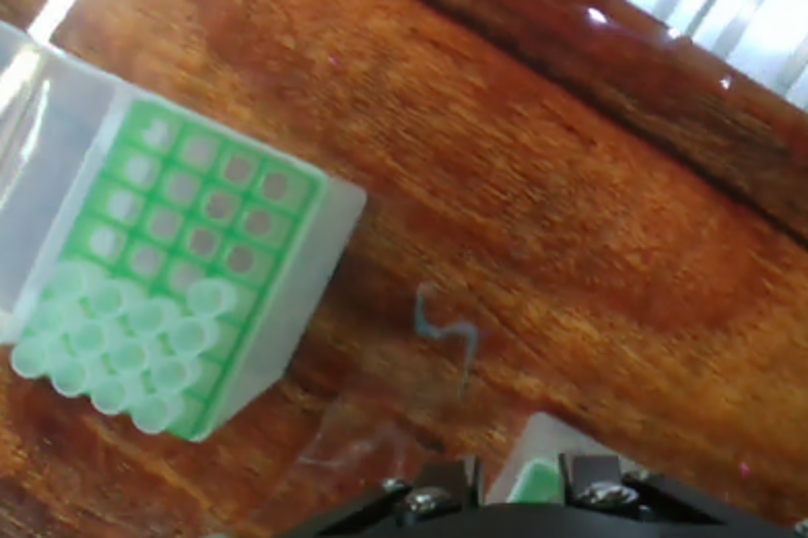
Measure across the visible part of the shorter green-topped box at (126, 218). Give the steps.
Real size ≈ 12.3 cm
Opposite edges: (51, 384), (178, 107)
Apparent size = sqrt((178 - 51)^2 + (384 - 107)^2) = 305 px
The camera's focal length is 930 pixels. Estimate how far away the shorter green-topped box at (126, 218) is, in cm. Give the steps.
Distance from the camera = focal length * real size / apparent size = 930 * 12.3 / 305 = 37.5 cm
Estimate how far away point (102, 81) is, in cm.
40.2
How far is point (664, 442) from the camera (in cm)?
52.2
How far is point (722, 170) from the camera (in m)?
0.52
